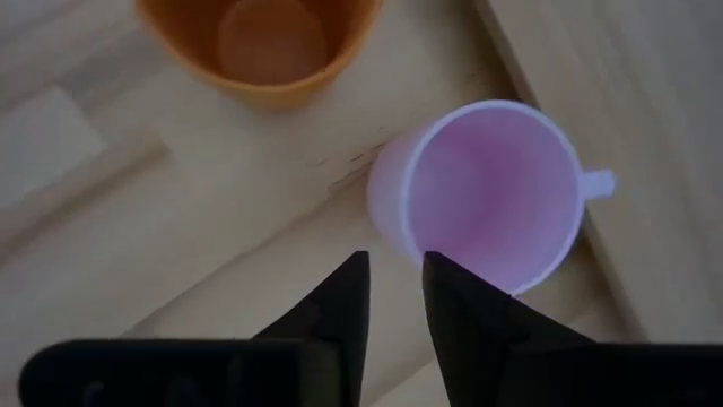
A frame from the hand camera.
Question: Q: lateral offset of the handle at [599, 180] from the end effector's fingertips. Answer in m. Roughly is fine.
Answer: right by 0.14m

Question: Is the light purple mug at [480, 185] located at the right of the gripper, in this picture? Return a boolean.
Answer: true

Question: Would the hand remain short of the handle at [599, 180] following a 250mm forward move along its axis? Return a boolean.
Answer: false

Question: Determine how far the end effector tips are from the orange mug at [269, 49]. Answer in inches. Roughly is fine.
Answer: approx. 7in

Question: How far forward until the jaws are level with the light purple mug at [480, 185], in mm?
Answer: approx. 139mm

